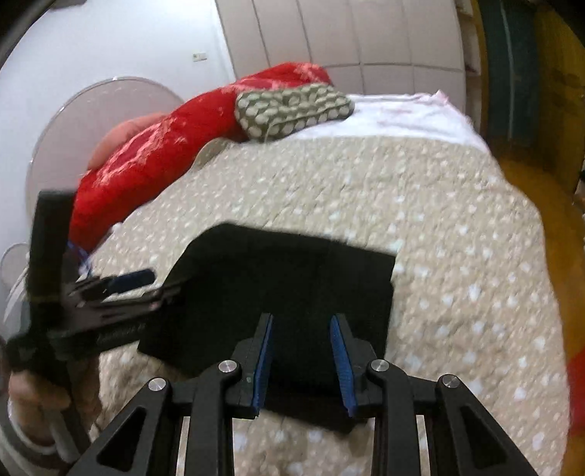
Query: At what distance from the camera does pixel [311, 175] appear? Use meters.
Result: 0.428 m.
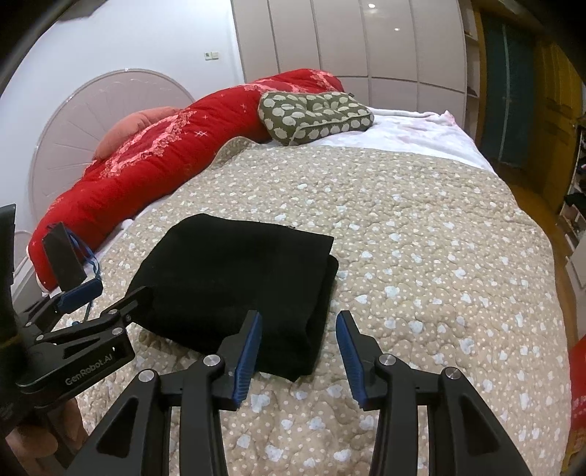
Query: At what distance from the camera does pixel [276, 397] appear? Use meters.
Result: 0.165 m.
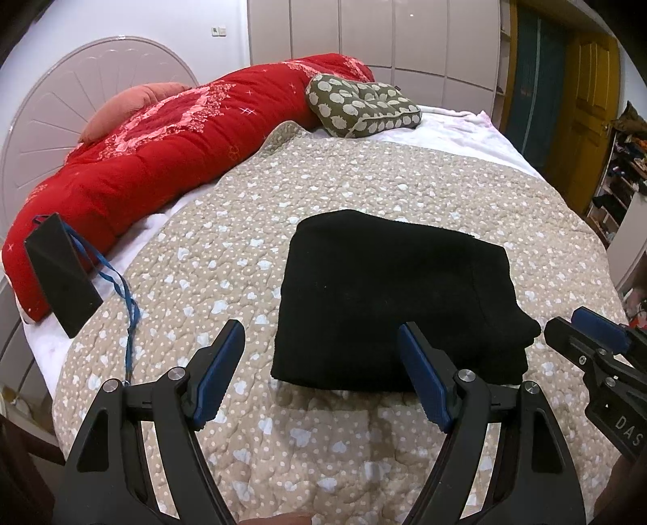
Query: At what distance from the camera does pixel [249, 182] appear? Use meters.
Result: 0.420 m.
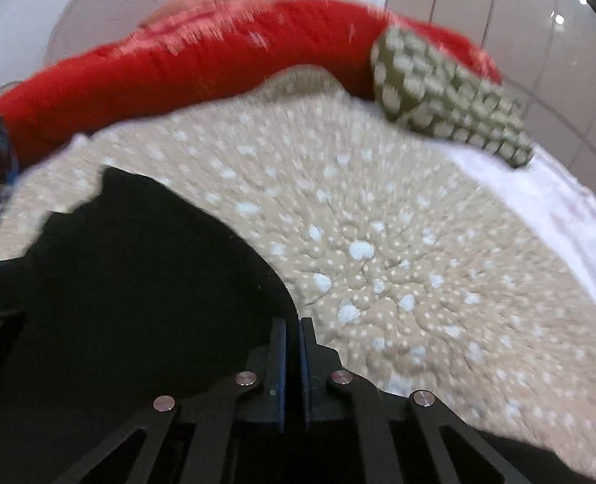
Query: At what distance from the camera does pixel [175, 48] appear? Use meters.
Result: 0.287 m.
